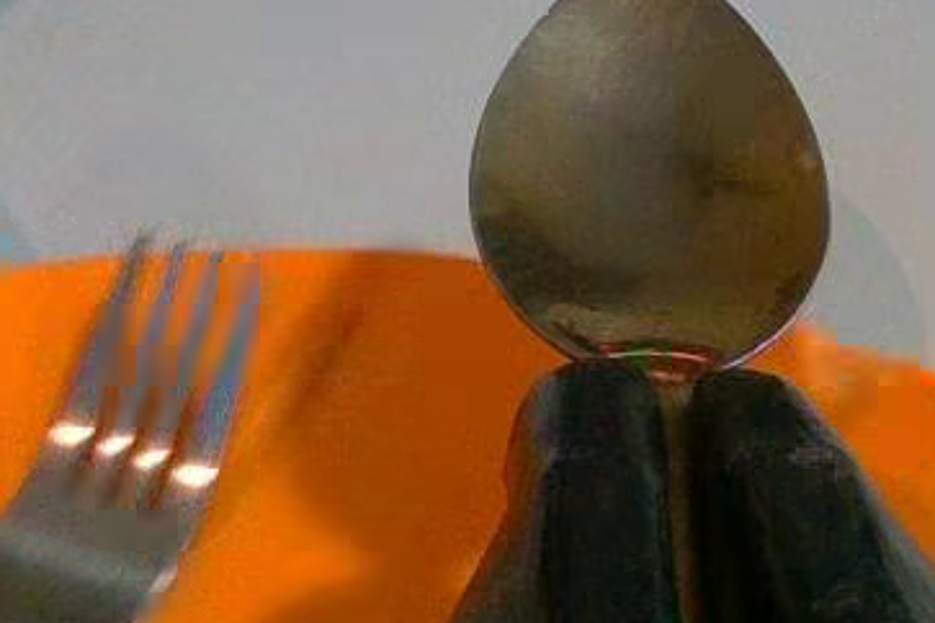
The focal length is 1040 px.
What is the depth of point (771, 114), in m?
0.124
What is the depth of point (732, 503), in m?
0.076
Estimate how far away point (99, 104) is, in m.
0.192
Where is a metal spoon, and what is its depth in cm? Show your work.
Location: (652, 166)
Opposite edges: (516, 49), (789, 323)
Size in pixels = √((789 − 516)² + (323 − 49)²) = 387 px
Real size ≈ 4.6 cm
Distance from the camera = focal length × real size ÷ size in pixels = 1040 × 4.6 ÷ 387 = 12.4 cm
